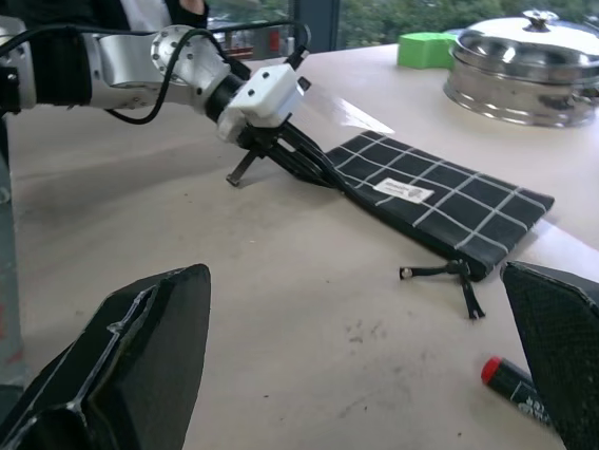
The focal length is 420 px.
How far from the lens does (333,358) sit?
0.775 ft

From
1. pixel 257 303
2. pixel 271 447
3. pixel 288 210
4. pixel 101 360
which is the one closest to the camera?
pixel 101 360

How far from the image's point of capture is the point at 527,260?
0.999ft

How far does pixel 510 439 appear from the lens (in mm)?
199

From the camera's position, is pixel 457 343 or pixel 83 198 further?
pixel 83 198

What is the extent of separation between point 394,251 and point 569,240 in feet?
0.47

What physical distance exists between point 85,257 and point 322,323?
0.18 metres

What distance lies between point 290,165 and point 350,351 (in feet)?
0.62

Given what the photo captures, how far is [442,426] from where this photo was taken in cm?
20.5

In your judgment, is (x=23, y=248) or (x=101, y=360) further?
(x=23, y=248)

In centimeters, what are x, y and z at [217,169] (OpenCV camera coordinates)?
(-7.8, -5.3, 40.4)

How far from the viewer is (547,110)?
50.2cm

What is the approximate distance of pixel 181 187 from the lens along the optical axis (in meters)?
0.38

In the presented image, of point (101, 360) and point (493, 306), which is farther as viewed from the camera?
point (493, 306)

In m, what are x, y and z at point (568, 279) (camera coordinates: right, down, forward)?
(0.052, 0.011, 0.079)

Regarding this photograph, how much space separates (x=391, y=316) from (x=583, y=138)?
39.0 cm

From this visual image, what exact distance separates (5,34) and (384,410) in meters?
0.34

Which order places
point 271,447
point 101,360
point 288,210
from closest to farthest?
point 101,360
point 271,447
point 288,210

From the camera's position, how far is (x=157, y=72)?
346mm

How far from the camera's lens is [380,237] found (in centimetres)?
32.7

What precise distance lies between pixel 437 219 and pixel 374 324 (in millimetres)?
111

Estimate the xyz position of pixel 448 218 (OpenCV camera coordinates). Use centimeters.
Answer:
(11.7, -0.5, 32.3)

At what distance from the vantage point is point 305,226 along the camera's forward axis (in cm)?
33.4
